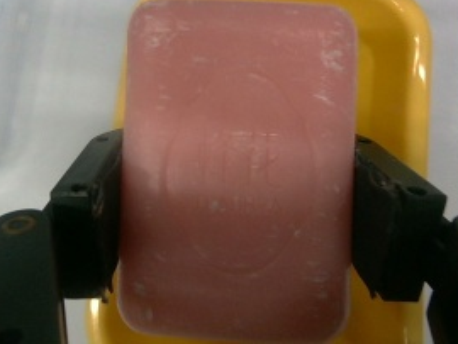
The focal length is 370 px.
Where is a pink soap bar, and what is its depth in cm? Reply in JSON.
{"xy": [238, 155], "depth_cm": 8.0}
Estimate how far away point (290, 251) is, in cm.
8.0
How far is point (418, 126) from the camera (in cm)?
10.3
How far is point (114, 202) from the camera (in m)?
0.082
